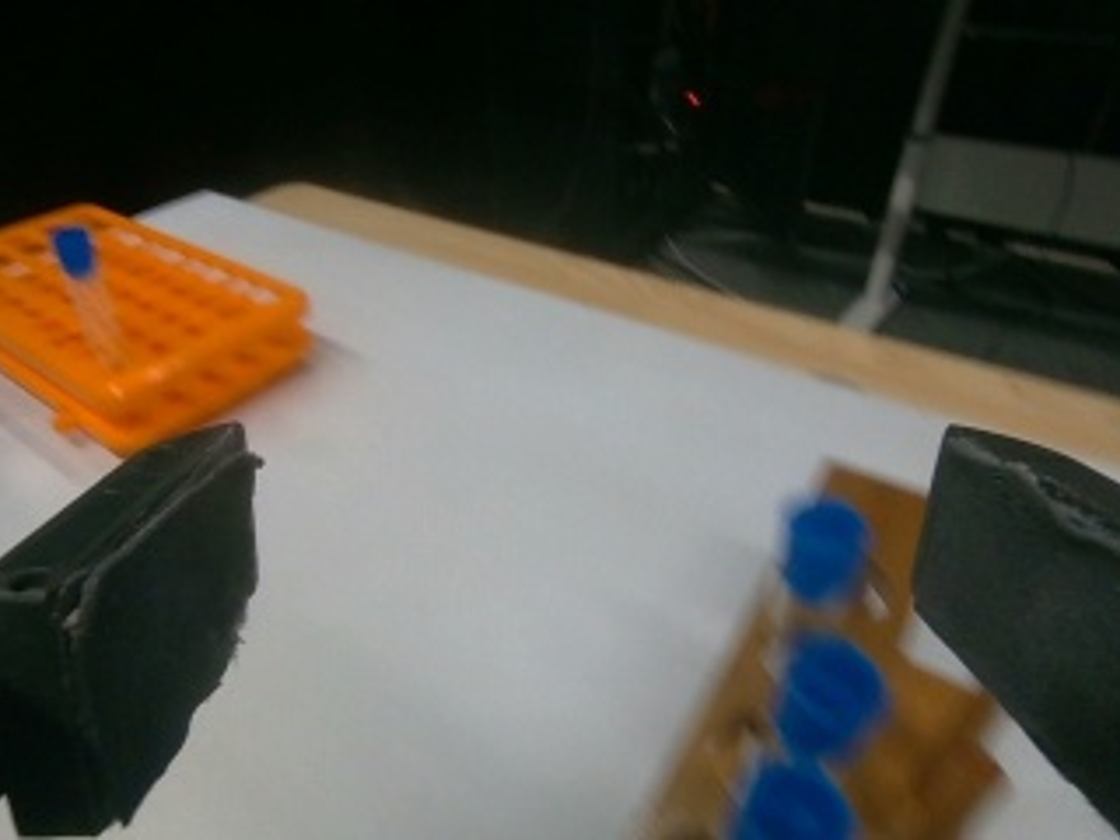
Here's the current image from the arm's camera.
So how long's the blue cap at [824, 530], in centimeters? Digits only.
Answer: 2.1
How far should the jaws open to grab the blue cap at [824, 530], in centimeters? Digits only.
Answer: 1.4
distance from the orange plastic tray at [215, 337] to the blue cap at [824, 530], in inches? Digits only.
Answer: 12.5
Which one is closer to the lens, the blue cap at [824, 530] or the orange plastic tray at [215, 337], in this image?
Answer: blue cap
